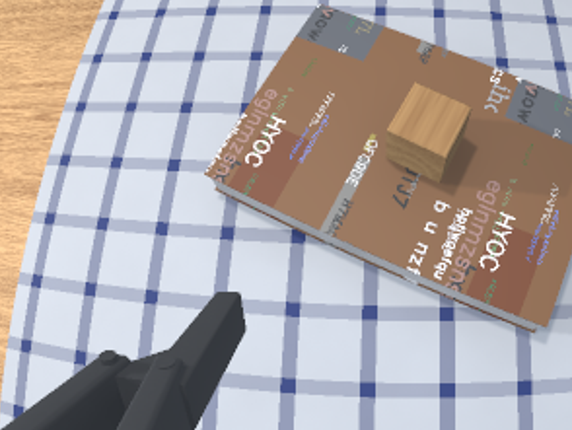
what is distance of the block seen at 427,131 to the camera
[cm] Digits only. 29.4
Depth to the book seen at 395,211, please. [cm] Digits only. 32.0
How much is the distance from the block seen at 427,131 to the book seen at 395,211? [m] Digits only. 0.054
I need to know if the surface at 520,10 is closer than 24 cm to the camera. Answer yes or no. No
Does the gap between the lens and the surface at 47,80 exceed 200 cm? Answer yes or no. No
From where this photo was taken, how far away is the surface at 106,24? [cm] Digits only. 44.8
